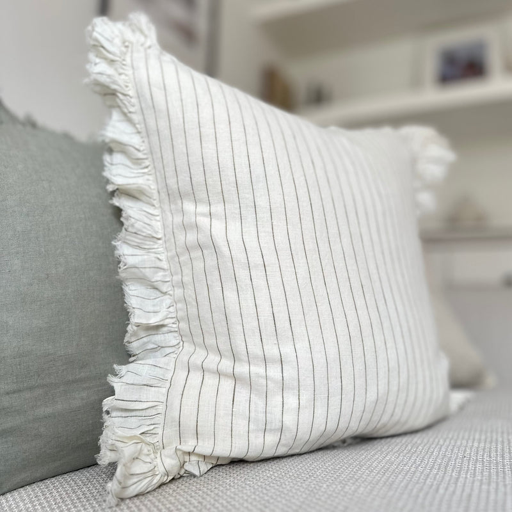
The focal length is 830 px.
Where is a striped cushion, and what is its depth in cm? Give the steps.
Position in the image: (258, 272)
Endpoints: (139, 15), (312, 448)
Size in pixels = √((312 − 139)² + (448 − 15)²) = 466 px
Actual size ≈ 52.9 cm
Depth = focal length × actual size / size in pixels = 830 × 52.9 / 466 = 94.2 cm
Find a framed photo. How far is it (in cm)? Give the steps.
Position in the image: (462, 57)
Endpoints: (424, 66), (499, 47)
Size in pixels = √((499 − 424)² + (66 − 47)²) = 77 px
Actual size ≈ 19.6 cm
Depth = focal length × actual size / size in pixels = 830 × 19.6 / 77 = 211.3 cm
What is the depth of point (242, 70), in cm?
207.5
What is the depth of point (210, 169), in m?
0.93
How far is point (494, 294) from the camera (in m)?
1.52
